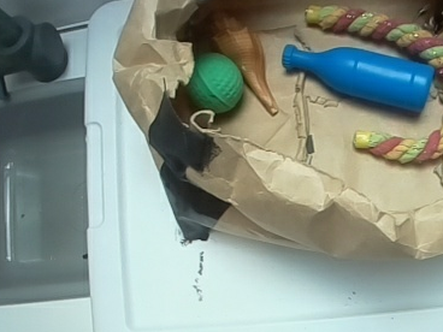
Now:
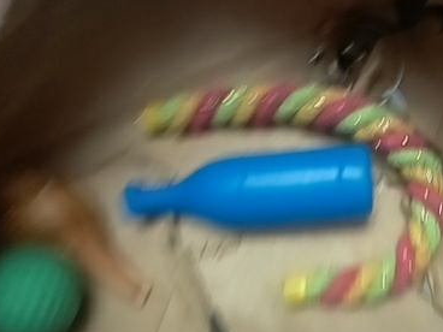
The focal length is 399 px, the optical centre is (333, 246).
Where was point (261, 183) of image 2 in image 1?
[366, 67]
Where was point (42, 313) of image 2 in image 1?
[221, 94]
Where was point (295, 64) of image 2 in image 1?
[408, 11]
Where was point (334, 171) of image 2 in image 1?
[409, 75]
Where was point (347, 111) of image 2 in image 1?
[430, 45]
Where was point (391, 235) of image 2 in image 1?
[430, 129]
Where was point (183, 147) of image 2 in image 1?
[325, 37]
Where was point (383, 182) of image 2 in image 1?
[438, 98]
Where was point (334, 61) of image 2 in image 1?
[432, 17]
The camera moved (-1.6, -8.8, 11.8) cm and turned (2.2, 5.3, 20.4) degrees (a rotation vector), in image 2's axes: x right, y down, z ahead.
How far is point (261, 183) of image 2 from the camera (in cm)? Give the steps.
Match in image 1: (366, 67)
Lens distortion: small
With the camera's turn undone = (366, 67) rotated by (-2.2, -5.3, -20.4) degrees = (269, 90)
Disparity in y = 90 - 183 = -93 px
Pixels from centre = 90 - 246 = -156 px
Depth = (focal length × move down - pixels from centre × move ahead) / disparity = (399 × (-8.8) - (-156) × 11.8) / (-93) = (-3511.2 - (-1840.8)) / (-93) = -1670.4 / (-93) = 18.0 cm
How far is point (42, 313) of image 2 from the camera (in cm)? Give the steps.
Match in image 1: (221, 94)
Lens distortion: too large to triangulate
Depth ≈ 16.0 cm
